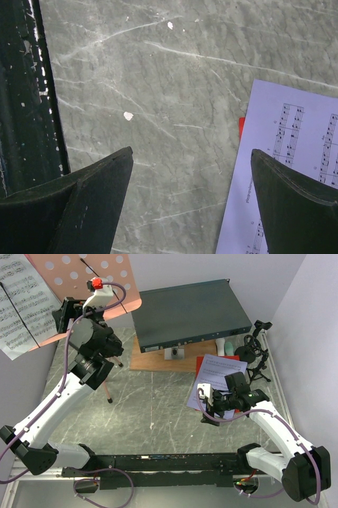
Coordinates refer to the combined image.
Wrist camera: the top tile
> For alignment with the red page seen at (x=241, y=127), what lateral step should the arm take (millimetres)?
51 millimetres to the right
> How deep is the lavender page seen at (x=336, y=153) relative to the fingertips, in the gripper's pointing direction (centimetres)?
5.3 centimetres
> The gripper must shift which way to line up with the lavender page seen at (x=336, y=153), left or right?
Right
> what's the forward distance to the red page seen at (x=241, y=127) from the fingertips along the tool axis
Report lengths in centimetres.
7.7 centimetres
